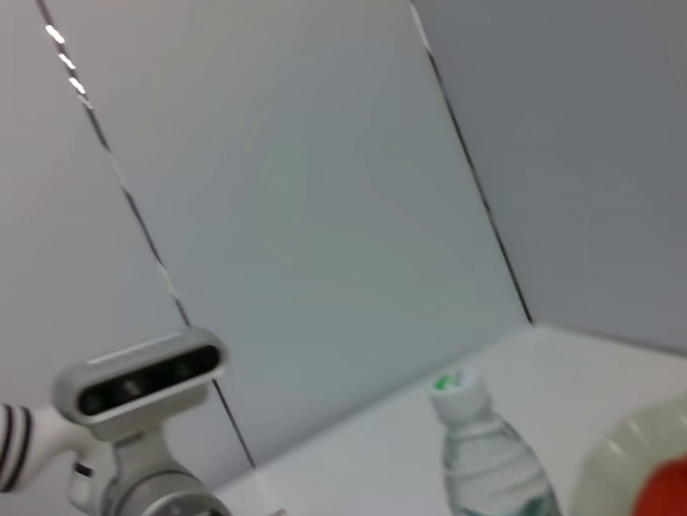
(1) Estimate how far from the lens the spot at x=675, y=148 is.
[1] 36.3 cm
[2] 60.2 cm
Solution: 2
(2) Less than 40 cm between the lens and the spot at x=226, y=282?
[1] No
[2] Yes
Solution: 1
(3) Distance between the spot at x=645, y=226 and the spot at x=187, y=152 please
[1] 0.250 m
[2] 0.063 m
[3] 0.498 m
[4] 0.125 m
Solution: 3
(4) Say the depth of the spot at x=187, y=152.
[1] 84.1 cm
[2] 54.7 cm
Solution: 1
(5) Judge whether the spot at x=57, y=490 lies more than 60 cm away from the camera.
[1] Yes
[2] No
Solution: 1
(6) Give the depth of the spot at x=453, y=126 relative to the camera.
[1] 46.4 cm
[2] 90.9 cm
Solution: 2
